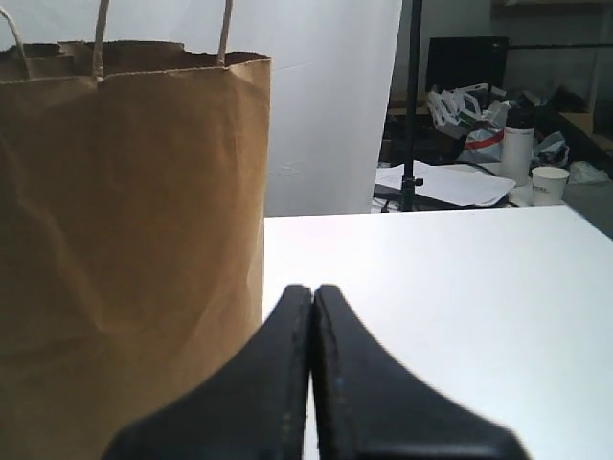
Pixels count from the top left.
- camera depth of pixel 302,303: 10.3 cm
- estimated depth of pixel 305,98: 87.9 cm
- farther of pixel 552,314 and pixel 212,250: pixel 552,314
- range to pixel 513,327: 45.1 cm
